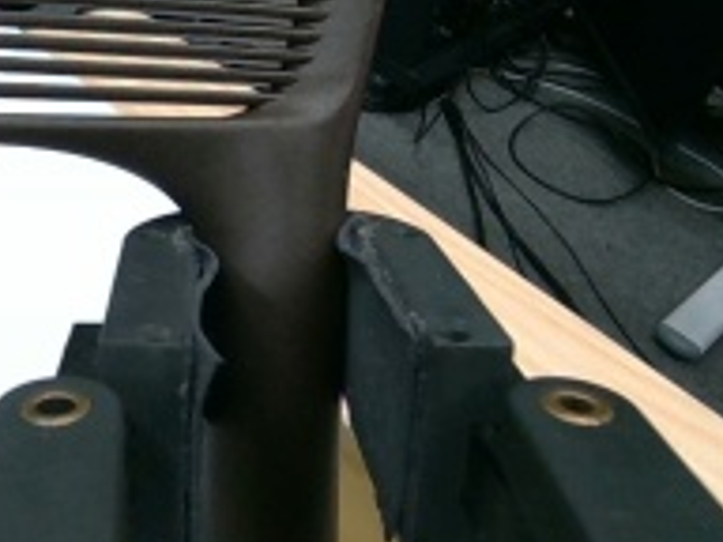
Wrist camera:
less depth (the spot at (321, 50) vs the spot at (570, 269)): The spot at (321, 50)
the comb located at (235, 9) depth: 8.9 centimeters
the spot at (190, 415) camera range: 7.2 centimeters
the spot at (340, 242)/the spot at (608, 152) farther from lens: The spot at (608, 152)
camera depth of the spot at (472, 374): 7.6 centimeters
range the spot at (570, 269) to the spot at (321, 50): 137.1 centimeters
